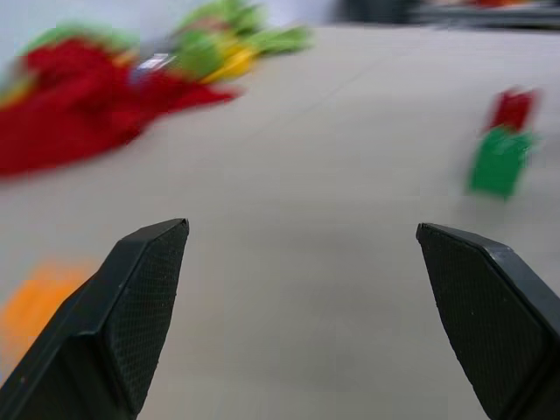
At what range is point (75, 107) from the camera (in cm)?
35.4

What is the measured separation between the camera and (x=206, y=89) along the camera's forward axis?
1.554 ft

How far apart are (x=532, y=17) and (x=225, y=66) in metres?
0.81

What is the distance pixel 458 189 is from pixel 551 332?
0.23 meters

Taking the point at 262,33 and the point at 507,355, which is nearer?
the point at 507,355

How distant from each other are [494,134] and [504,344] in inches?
9.17

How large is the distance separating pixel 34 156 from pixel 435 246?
373 millimetres

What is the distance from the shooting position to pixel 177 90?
450mm

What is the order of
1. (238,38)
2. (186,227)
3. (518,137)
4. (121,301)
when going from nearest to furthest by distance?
1. (121,301)
2. (186,227)
3. (518,137)
4. (238,38)

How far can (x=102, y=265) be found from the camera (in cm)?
6.8

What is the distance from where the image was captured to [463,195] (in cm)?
25.8

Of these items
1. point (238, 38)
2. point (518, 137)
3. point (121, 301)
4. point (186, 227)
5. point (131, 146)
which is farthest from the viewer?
point (238, 38)

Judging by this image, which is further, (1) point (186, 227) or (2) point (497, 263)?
(1) point (186, 227)

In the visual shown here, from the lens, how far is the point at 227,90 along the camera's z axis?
50.2cm

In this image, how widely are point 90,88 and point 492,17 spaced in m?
0.96

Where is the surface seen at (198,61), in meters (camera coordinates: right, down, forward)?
(-0.125, -0.229, 0.525)

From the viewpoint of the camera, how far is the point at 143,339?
0.07 meters

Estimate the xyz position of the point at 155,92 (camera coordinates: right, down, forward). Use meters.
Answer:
(-0.160, -0.153, 0.442)

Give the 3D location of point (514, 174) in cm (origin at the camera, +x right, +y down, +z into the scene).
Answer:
(16.8, -2.6, 24.4)

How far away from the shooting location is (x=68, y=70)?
393mm

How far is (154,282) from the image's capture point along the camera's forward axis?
7.4 centimetres

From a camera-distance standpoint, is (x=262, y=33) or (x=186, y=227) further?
(x=262, y=33)

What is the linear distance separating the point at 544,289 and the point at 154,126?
1.471 ft
